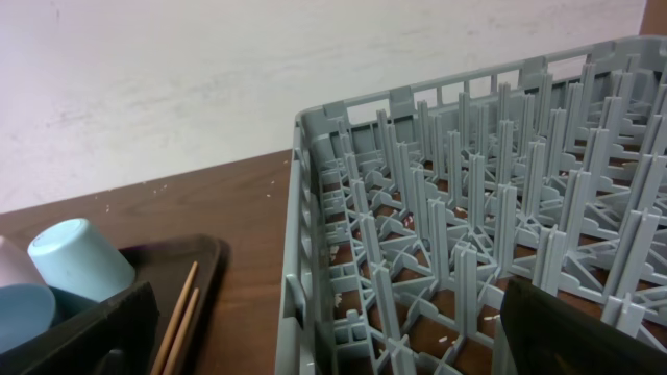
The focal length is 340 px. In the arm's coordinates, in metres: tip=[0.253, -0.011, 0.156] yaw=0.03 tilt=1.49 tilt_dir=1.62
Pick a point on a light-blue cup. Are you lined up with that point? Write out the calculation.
Light-blue cup: pixel (84, 269)
Spot straight below the gripper: below the picture
Error right in the picture ≈ -0.283 m
Error up in the picture ≈ 0.190 m
Picture right, in the arm's axes = (cos(yaw), sin(yaw)) = (cos(0.03), sin(0.03)) = (1.000, 0.030)
Picture up, in the arm's axes = (-sin(yaw), cos(yaw)) = (-0.030, 1.000)
Move = error right × picture right + error up × picture up = -0.283 × (1.000, 0.030) + 0.190 × (-0.030, 1.000) = (-0.289, 0.182) m
New position = tip + move = (0.253, -0.011) + (-0.289, 0.182) = (-0.036, 0.171) m
Distance to move = √((-0.289)² + 0.182²) = 0.342 m
Lined up (within 0.02 m)? 0.342 ≥ 0.02, so no
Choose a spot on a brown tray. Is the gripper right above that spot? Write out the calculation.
Brown tray: pixel (161, 259)
Spot straight below the gripper: below the picture
Error right in the picture ≈ -0.247 m
Error up in the picture ≈ 0.244 m
Picture right, in the arm's axes = (cos(yaw), sin(yaw)) = (cos(0.03), sin(0.03)) = (1.000, 0.030)
Picture up, in the arm's axes = (-sin(yaw), cos(yaw)) = (-0.030, 1.000)
Move = error right × picture right + error up × picture up = -0.247 × (1.000, 0.030) + 0.244 × (-0.030, 1.000) = (-0.254, 0.237) m
New position = tip + move = (0.253, -0.011) + (-0.254, 0.237) = (-0.001, 0.226) m
Distance to move = √((-0.254)² + 0.237²) = 0.347 m
Lined up (within 0.02 m)? 0.347 ≥ 0.02, so no
